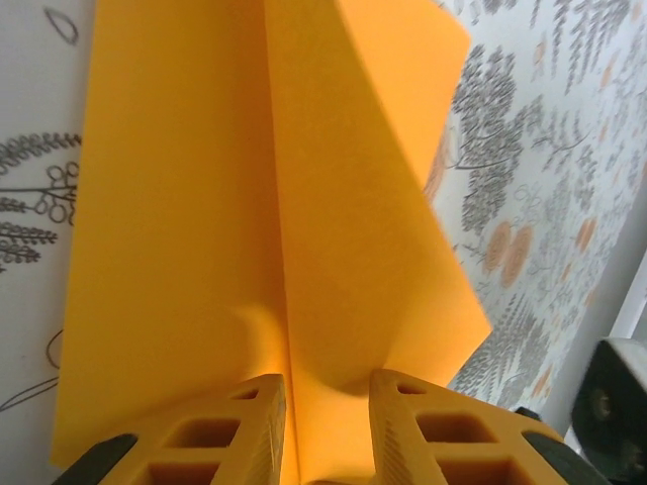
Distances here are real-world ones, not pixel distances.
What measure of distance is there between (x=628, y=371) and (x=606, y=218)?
15.68 inches

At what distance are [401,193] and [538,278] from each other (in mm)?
260

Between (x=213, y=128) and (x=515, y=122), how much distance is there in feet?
0.47

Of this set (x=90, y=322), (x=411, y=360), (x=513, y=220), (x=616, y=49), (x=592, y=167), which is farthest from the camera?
(x=592, y=167)

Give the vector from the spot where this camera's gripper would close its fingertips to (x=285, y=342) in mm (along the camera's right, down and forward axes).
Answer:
(-10, -10, 8)

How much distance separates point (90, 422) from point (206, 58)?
0.222 feet

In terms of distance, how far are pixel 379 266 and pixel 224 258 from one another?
34 millimetres

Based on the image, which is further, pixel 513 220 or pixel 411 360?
pixel 513 220

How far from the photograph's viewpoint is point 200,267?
7.9 cm

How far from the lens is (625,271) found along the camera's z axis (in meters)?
0.65

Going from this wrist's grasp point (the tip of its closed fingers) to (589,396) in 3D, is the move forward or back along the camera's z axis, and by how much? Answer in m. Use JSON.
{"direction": "forward", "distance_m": 0.041}

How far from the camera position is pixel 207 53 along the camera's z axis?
6.7 centimetres

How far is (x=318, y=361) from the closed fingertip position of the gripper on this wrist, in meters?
0.009

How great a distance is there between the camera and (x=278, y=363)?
3.98 inches

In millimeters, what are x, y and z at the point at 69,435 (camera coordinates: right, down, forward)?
(-44, 34, 70)

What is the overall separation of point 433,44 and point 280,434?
10.7 centimetres

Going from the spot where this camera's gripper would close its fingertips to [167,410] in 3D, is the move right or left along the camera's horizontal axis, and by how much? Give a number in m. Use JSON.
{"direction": "left", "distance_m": 0.030}

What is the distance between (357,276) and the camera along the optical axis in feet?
0.29

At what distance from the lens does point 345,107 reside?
0.07 metres

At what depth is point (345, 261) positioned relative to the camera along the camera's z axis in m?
0.09

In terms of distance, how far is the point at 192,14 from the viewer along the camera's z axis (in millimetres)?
63

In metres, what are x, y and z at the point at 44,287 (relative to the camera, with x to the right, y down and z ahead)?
(-0.042, 0.007, 0.061)

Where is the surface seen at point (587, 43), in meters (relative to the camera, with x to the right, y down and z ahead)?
(0.139, -0.103, 0.204)

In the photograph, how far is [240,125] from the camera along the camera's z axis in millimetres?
76

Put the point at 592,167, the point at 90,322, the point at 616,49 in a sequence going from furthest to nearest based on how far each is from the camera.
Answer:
the point at 592,167, the point at 616,49, the point at 90,322

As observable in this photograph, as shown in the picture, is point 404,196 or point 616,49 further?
point 616,49

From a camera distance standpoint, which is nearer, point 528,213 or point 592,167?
point 528,213
